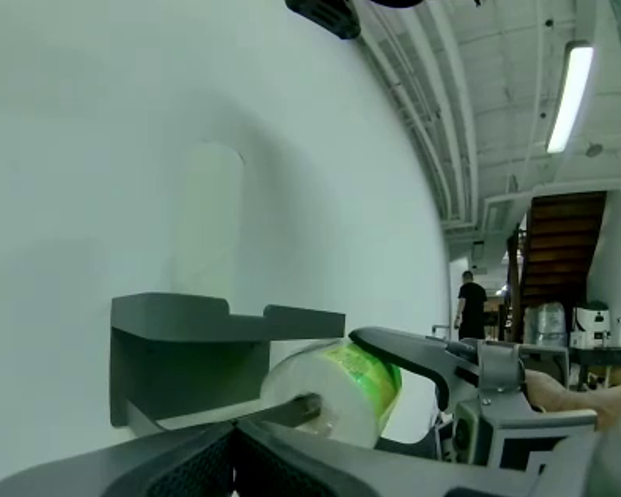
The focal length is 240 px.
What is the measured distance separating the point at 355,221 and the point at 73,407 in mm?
521

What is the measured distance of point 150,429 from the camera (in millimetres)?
90

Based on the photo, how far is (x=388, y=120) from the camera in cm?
121.7

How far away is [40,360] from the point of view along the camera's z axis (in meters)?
0.07

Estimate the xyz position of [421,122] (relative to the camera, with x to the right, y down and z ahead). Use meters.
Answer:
(0.876, -0.970, 1.825)

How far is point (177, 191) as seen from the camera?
0.628 ft

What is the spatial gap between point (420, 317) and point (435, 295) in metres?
0.69

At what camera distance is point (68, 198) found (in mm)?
113

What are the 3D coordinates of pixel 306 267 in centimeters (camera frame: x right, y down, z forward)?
(-0.5, 2.6, 33.6)

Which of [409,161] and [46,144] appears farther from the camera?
[409,161]

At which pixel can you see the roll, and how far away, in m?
(349, 388), 0.147 m

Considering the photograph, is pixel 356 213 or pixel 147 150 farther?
pixel 356 213

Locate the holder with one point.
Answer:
(204, 344)

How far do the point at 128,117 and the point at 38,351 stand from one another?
0.20 metres

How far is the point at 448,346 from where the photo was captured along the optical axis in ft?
0.56

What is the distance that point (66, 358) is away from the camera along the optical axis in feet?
0.29

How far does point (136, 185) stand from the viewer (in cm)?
16.0

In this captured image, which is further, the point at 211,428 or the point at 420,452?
the point at 420,452

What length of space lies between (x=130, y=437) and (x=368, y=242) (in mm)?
545
